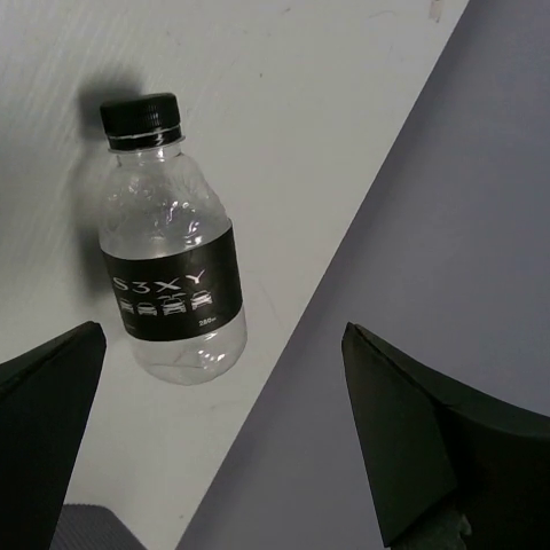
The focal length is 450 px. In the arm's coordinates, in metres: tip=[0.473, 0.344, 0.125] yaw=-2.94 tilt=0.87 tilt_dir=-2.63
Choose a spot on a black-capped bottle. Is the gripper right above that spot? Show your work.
Black-capped bottle: pixel (170, 269)
Going straight down, the gripper lands at: (107, 256)
Gap right in the picture ≈ 0.014 m
Gap up in the picture ≈ -0.003 m
Picture right, in the arm's axes = (cos(yaw), sin(yaw)) = (cos(-2.94), sin(-2.94)) = (-0.980, -0.200)
Picture up, in the arm's axes = (-sin(yaw), cos(yaw)) = (0.200, -0.980)
Move = gap right × picture right + gap up × picture up = 0.014 × (-0.980, -0.200) + (-0.003) × (0.200, -0.980) = (-0.014, 0.000) m
Target = tip + move = (0.473, 0.344) + (-0.014, 0.000) = (0.459, 0.344) m
Length of the move = √((-0.014)² + 0.000²) = 0.014 m
Lined up (within 0.02 m)? 0.014 < 0.02, so yes
